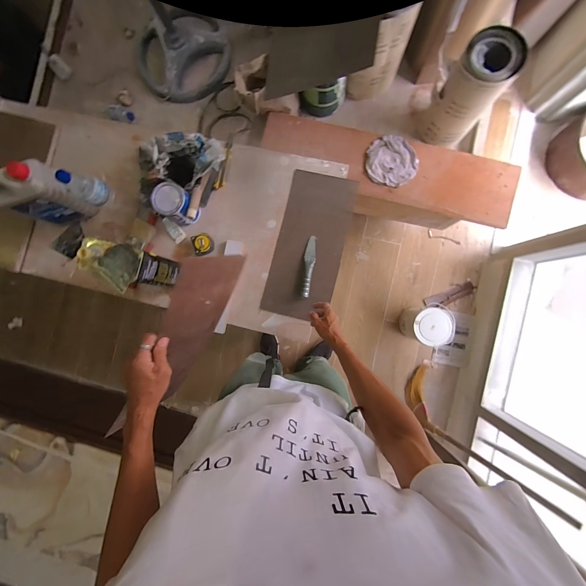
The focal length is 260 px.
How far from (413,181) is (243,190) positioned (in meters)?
0.622

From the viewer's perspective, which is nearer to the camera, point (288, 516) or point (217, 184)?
point (288, 516)

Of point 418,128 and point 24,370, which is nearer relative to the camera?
point 418,128

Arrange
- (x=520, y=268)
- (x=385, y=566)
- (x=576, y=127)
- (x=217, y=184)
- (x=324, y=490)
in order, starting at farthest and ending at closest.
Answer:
(x=576, y=127)
(x=520, y=268)
(x=217, y=184)
(x=324, y=490)
(x=385, y=566)

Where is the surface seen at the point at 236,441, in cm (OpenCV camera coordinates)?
(-6.7, 17.5, 30.5)

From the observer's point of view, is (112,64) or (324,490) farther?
(112,64)

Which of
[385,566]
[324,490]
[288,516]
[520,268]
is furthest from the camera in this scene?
[520,268]

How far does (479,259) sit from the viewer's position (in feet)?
4.482

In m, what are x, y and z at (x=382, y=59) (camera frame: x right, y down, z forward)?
(0.315, -0.822, 0.909)

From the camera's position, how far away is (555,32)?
1.219 m

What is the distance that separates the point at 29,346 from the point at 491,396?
246.5 cm

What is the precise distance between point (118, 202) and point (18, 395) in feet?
4.324

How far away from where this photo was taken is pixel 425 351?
4.415 feet

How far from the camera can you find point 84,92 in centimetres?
118.5

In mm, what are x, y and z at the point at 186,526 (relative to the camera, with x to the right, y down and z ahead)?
(-84, 183, 202)

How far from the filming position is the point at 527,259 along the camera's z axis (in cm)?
114.5

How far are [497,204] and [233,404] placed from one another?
3.634ft

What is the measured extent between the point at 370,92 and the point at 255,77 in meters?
0.442

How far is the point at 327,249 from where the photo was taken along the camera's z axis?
33.56 inches

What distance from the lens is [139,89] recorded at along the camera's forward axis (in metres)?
1.157

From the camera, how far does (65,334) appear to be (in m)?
1.529

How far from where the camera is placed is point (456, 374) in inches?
51.81

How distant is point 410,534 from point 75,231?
122.4cm
